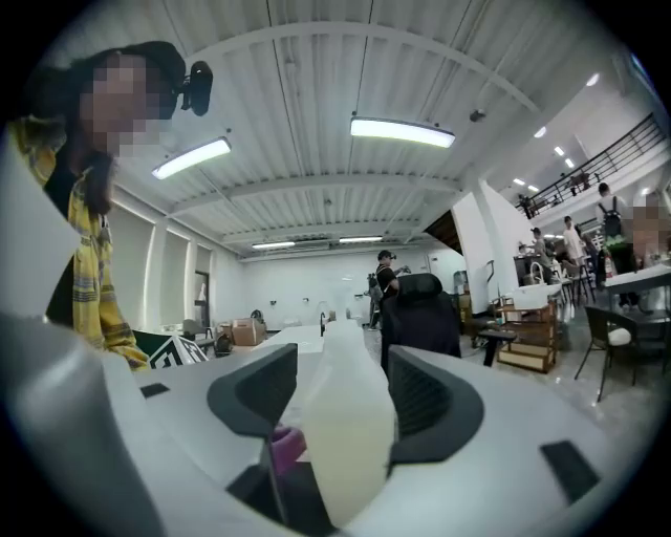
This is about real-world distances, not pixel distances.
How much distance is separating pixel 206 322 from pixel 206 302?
0.606 m

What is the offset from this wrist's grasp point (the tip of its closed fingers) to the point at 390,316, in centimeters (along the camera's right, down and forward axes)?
(32.1, 23.7, 82.3)

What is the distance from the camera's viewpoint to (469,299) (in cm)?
265.0

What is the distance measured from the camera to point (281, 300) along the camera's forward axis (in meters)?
4.924

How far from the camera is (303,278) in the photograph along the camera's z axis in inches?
196.93

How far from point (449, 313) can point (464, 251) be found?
102.19 inches

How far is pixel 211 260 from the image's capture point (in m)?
4.078

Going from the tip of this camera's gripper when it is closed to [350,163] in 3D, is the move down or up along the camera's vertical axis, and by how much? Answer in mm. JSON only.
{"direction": "up", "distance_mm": 1649}

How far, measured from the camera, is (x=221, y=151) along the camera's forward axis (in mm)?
1231

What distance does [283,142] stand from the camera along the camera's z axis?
1.612 metres

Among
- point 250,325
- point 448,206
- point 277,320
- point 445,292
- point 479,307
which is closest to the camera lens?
point 445,292

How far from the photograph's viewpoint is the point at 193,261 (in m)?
3.354

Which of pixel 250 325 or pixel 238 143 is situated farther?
pixel 250 325

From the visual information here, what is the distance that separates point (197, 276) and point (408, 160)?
18.859 feet

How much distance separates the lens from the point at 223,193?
2.151 meters

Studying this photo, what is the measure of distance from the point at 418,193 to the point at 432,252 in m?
2.659

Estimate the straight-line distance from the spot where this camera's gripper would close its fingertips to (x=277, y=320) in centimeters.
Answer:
543.0

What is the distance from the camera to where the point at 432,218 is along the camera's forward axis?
349.3 cm

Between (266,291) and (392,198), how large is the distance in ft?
14.964

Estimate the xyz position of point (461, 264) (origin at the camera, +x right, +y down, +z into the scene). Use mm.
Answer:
(4424, -159, 4904)

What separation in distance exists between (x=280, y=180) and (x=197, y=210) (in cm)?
212.3

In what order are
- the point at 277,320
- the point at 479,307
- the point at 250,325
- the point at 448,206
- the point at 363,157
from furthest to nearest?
the point at 277,320 > the point at 250,325 > the point at 448,206 > the point at 479,307 > the point at 363,157

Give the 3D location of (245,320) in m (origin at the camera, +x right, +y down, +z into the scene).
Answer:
(-2.451, 1.340, 3.679)

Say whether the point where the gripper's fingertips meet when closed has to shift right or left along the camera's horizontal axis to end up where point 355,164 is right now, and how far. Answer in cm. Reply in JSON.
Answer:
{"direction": "right", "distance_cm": 25.5}

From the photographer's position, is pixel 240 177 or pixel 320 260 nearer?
pixel 240 177

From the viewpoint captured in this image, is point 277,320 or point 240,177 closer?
point 240,177

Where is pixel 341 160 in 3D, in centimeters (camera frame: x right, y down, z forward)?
(2.3, -159.2, 206.1)
